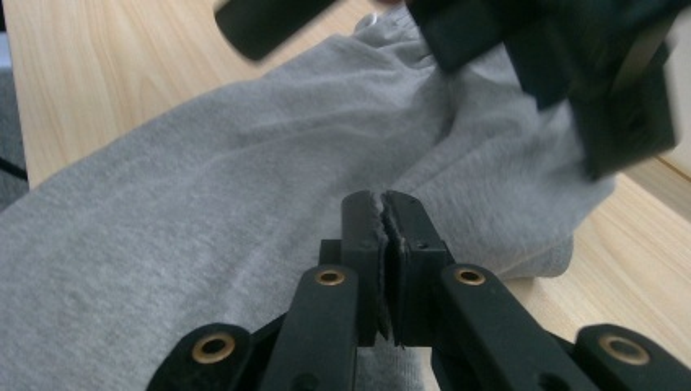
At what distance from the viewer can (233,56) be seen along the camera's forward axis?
25.3cm

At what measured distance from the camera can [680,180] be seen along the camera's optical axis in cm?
23.1

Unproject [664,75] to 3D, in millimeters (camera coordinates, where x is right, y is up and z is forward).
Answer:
(74, 28, 81)

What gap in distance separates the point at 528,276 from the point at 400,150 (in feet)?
0.29

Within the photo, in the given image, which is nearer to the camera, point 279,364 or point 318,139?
point 279,364

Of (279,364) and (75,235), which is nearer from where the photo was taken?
(279,364)

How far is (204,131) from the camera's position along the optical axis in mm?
191

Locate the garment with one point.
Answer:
(202, 202)

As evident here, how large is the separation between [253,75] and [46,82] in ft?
0.40

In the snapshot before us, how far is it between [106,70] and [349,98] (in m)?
0.16

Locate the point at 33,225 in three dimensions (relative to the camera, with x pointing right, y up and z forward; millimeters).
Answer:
(-128, -13, 144)

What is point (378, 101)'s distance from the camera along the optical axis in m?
0.21

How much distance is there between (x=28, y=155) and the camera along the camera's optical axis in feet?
0.59

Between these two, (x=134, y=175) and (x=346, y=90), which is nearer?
(x=134, y=175)

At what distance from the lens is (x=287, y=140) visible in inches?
7.52

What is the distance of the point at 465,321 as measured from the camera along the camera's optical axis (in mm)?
59

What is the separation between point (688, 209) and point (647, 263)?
0.06 m

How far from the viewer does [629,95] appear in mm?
87
